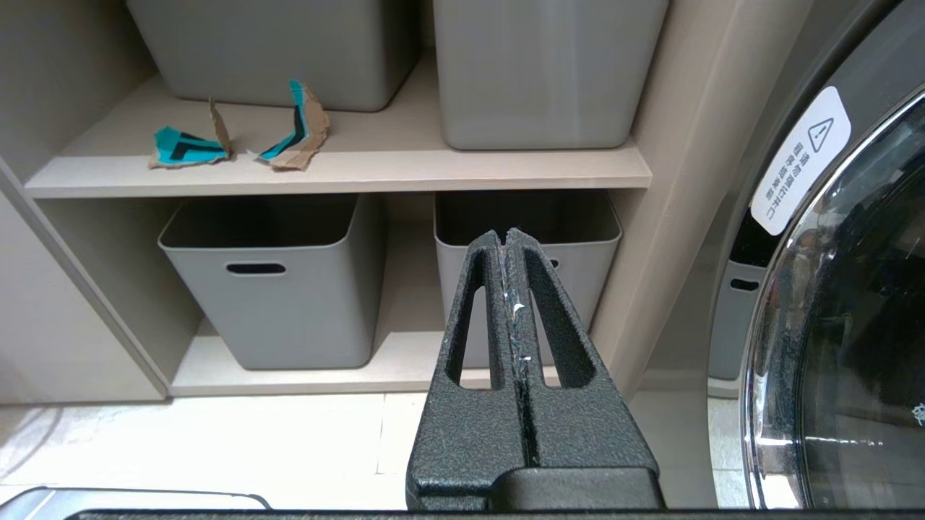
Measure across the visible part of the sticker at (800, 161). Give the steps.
Physical size ≈ 9.8 cm
Endpoints: (756, 221), (842, 105)
Size in pixels = √((842 - 756)² + (221 - 105)²) = 144 px
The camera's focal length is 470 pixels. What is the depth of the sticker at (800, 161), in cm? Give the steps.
Distance from the camera = focal length × physical size / size in pixels = 470 × 9.8 / 144 = 32.0 cm
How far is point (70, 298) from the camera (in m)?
0.616
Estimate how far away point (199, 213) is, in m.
0.698
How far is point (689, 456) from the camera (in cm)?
48.0
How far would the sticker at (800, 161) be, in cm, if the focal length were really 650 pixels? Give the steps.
Distance from the camera = focal length × physical size / size in pixels = 650 × 9.8 / 144 = 44.2 cm
